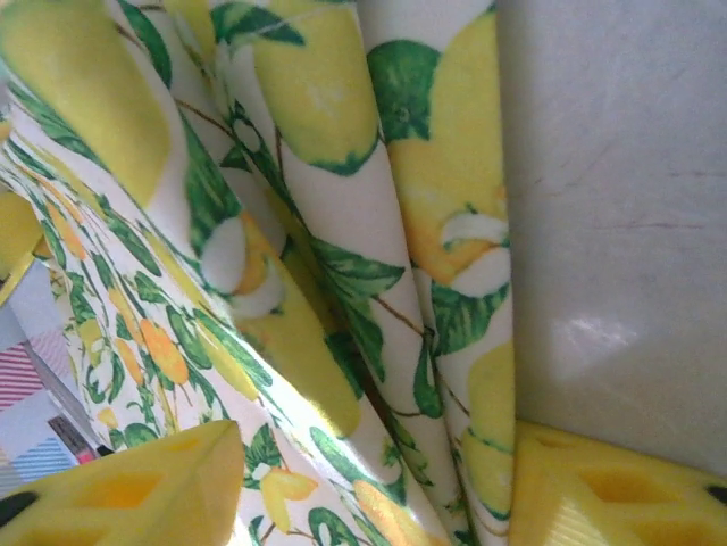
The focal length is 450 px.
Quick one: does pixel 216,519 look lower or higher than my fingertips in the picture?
lower
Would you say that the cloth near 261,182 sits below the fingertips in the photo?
no
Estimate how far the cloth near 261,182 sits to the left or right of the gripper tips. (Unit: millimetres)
15 mm to the left
